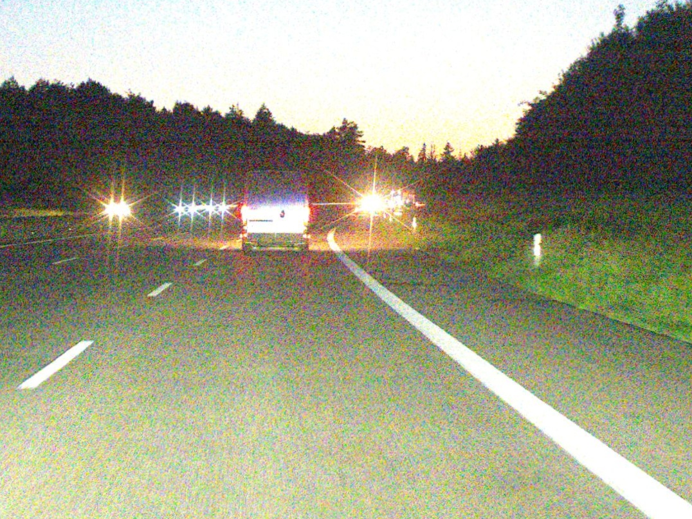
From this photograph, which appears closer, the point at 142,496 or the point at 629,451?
the point at 142,496

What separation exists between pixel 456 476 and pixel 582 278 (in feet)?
85.3

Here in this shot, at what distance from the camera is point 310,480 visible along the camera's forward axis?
12141mm

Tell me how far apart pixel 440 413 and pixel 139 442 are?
309 cm

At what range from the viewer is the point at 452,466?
1275cm

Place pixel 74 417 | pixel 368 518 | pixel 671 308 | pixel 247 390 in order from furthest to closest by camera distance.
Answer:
pixel 671 308 > pixel 247 390 > pixel 74 417 > pixel 368 518

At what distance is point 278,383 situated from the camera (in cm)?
1833

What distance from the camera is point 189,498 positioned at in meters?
11.2

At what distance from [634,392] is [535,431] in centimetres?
353

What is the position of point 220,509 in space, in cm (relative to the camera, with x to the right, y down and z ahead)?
(-62, 122, 1089)

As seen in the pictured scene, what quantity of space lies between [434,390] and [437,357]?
12.7 feet

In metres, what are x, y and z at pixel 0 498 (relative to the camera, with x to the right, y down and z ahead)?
(-1.73, 1.19, 11.01)

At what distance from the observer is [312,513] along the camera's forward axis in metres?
10.7

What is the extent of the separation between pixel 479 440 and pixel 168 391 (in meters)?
3.82

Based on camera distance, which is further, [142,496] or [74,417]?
[74,417]

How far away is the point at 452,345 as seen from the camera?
23.6m

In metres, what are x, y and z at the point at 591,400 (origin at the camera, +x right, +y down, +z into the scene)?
(1.92, 1.09, 17.30)

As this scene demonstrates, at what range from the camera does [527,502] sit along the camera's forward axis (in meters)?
11.4

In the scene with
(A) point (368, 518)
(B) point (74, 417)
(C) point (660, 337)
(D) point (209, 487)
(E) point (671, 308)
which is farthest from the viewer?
(E) point (671, 308)

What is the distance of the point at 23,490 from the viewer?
11372 millimetres

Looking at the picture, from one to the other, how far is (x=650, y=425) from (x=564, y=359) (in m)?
6.20

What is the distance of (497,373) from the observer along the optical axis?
777 inches

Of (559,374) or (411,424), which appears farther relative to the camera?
(559,374)
